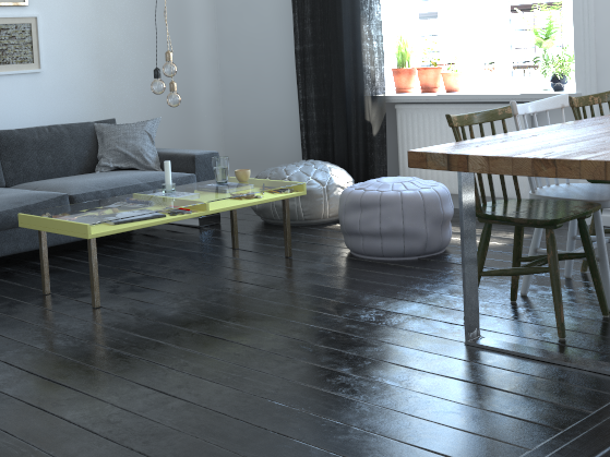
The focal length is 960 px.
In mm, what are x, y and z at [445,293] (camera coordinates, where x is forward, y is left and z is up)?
(4354, -614, -280)

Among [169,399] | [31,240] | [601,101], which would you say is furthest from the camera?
[31,240]

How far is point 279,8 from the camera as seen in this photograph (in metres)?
7.16

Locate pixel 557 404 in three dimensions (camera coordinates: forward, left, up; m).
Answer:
(3.04, -0.75, -0.52)

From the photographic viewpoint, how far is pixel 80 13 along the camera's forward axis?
672 centimetres

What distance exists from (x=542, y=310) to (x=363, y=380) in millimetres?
1079

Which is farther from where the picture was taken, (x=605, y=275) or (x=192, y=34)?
(x=192, y=34)

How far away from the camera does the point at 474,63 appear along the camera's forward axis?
666 cm

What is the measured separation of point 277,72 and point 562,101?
325 centimetres

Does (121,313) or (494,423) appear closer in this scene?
(494,423)

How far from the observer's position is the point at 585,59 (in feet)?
18.2

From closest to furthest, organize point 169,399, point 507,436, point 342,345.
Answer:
1. point 507,436
2. point 169,399
3. point 342,345

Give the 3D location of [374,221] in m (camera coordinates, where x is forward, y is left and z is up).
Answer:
(5.02, -0.36, 0.04)

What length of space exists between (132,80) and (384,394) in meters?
4.55

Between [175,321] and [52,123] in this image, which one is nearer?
[175,321]

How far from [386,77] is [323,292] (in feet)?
9.22

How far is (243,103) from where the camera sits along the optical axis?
7.60m

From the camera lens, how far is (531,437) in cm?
280

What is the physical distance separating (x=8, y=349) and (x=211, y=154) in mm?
2694

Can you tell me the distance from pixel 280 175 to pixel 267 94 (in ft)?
4.79

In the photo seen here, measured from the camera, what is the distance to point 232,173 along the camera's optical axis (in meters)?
7.83

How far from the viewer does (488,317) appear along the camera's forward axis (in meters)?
3.97

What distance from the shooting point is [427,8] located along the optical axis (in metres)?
6.84
